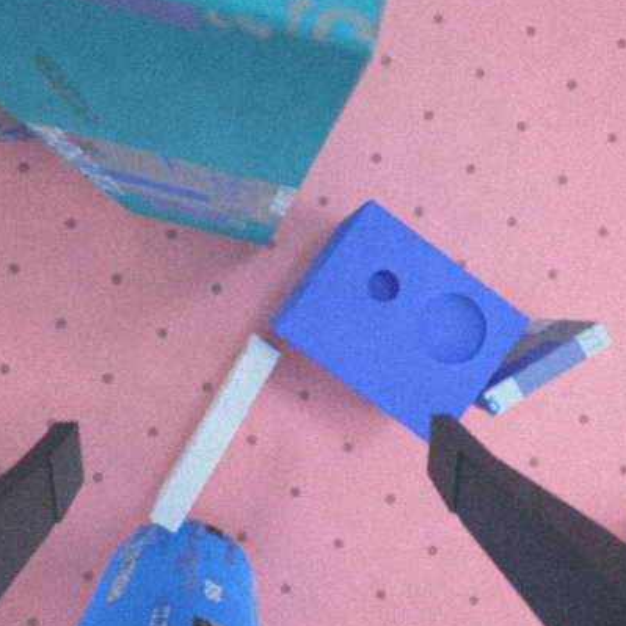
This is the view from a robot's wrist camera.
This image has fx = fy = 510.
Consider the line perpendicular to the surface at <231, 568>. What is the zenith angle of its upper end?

90°

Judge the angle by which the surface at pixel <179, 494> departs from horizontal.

0°

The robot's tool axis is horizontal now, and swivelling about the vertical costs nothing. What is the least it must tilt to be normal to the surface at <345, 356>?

90°

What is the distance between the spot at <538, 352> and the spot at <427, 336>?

6 cm

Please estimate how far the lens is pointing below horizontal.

81°

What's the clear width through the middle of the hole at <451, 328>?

3 cm

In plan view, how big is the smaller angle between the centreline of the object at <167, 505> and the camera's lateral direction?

59°

